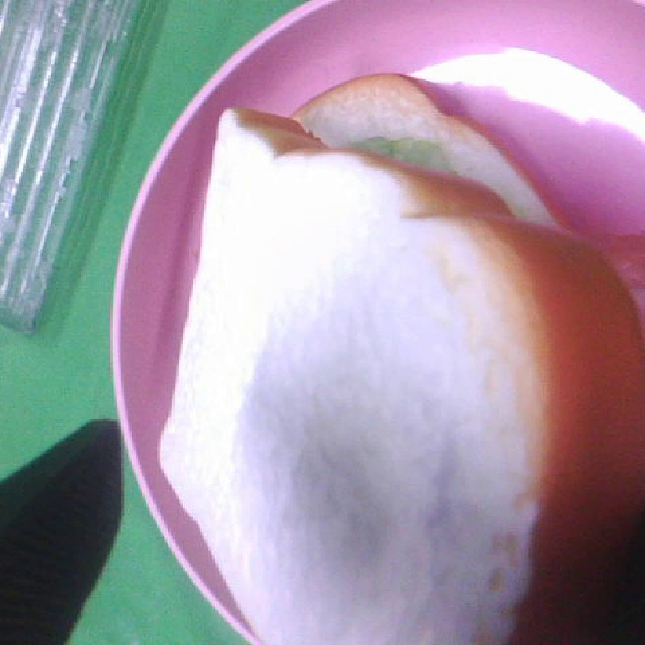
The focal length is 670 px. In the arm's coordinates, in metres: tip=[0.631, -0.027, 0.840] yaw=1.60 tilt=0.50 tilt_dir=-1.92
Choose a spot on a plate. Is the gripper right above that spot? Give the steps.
Plate: at (629, 108)
Spot straight below the gripper: (468, 352)
Error right in the picture ≈ 0.038 m
Error up in the picture ≈ 0.070 m
Picture right, in the arm's axes = (cos(yaw), sin(yaw)) = (cos(1.60), sin(1.60)) = (-0.029, 1.000)
Picture up, in the arm's axes = (-sin(yaw), cos(yaw)) = (-1.000, -0.029)
Move = error right * picture right + error up * picture up = 0.038 * (-0.029, 1.000) + 0.070 * (-1.000, -0.029) = (-0.071, 0.036) m
New position = tip + move = (0.631, -0.027) + (-0.071, 0.036) = (0.560, 0.009) m
Length of the move = sqrt((-0.071)^2 + 0.036^2) = 0.080 m
Lined up (within 0.02 m)? 0.080 >= 0.02, so no
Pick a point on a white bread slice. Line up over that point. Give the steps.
White bread slice: at (387, 106)
Spot straight below the gripper: (468, 352)
Error right in the picture ≈ -0.024 m
Error up in the picture ≈ 0.071 m
Picture right, in the arm's axes = (cos(yaw), sin(yaw)) = (cos(1.60), sin(1.60)) = (-0.029, 1.000)
Picture up, in the arm's axes = (-sin(yaw), cos(yaw)) = (-1.000, -0.029)
Move = error right * picture right + error up * picture up = -0.024 * (-0.029, 1.000) + 0.071 * (-1.000, -0.029) = (-0.070, -0.026) m
New position = tip + move = (0.631, -0.027) + (-0.070, -0.026) = (0.561, -0.053) m
Length of the move = sqrt((-0.070)^2 + (-0.026)^2) = 0.075 m
Already lined up (within 0.02 m)? 0.075 >= 0.02, so no
